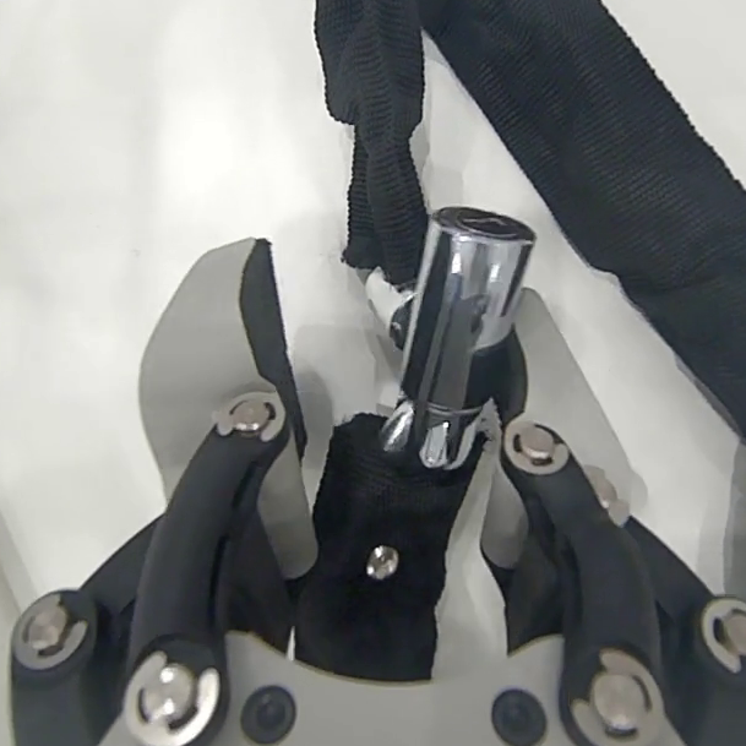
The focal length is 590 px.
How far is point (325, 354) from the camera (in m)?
0.140
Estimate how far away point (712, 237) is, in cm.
11.2
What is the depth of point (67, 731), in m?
0.061
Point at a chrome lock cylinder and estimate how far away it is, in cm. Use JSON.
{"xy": [461, 315], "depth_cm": 10.3}
